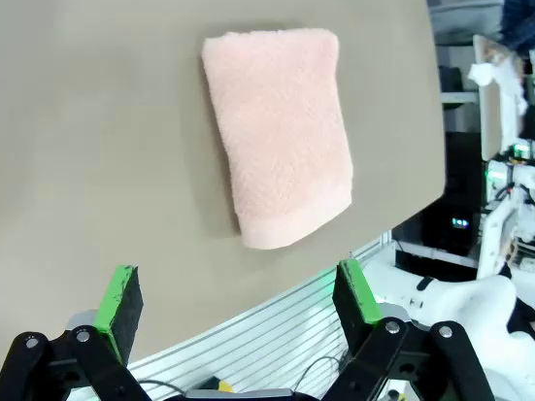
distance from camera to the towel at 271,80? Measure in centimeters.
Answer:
It's 39.0 cm away.
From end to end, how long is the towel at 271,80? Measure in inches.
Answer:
It comes to about 9.9 in.
